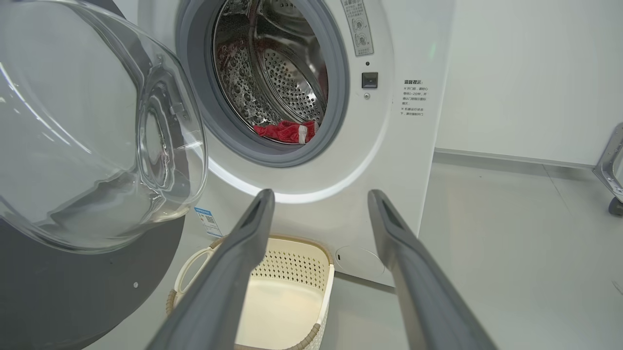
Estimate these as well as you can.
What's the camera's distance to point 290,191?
Approximately 50.7 centimeters.

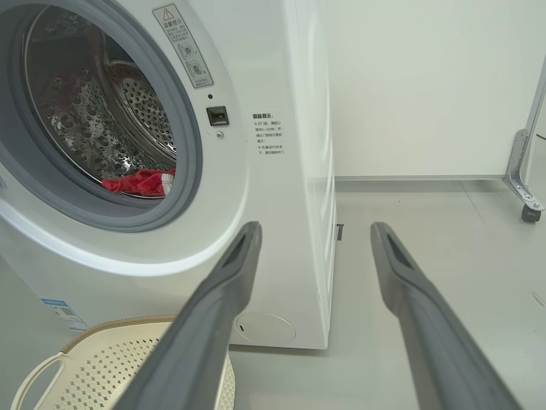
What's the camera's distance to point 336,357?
Approximately 50.9 centimeters.

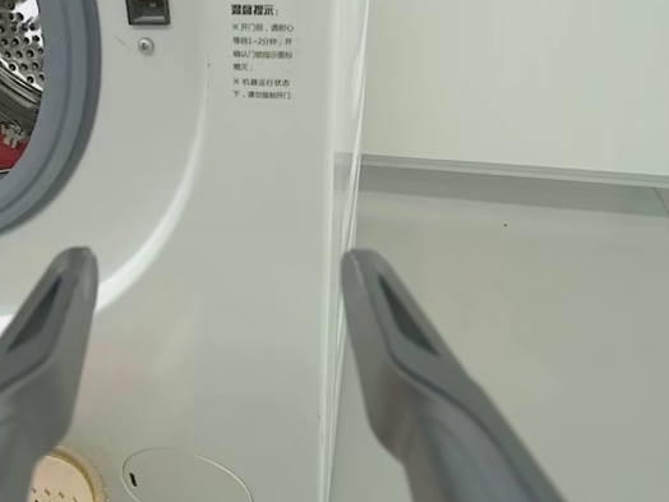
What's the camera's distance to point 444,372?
Approximately 9.2 centimeters.

